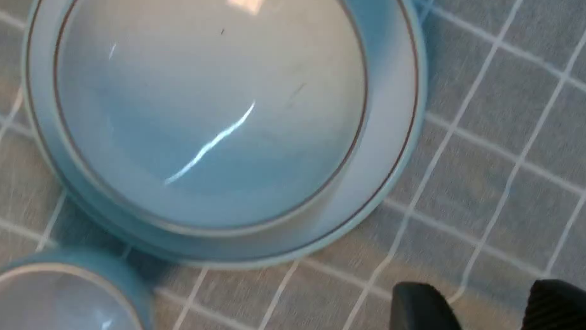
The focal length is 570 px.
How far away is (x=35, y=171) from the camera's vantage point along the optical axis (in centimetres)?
26.9

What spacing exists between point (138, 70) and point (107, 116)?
0.029 m

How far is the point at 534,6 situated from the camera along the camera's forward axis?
290 millimetres

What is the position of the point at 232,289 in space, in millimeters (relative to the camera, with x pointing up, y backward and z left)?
(-62, -285, 30)

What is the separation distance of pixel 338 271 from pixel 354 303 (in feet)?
0.063

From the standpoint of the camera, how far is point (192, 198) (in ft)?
0.830

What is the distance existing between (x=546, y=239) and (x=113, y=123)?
0.722ft

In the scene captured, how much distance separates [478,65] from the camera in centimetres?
28.9

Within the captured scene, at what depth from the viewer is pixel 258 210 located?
0.240 m

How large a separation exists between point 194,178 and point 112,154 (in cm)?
4.1

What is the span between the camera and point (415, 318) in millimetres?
100

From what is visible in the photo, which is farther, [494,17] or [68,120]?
[494,17]

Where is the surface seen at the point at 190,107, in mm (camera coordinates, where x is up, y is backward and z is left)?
(27, -268, 48)

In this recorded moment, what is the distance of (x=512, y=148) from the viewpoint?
29.4 cm

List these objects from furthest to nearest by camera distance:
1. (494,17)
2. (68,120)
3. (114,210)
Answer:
(494,17) > (114,210) > (68,120)

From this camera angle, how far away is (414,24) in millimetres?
265

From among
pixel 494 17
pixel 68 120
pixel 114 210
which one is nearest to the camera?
pixel 68 120

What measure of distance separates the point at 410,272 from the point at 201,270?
0.105 meters

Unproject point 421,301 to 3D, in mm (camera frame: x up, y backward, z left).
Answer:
(-25, -106, -23)

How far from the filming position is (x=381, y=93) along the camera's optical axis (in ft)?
0.893

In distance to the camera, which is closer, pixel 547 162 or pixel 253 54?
pixel 253 54

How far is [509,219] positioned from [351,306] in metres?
0.091

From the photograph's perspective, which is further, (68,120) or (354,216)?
(354,216)
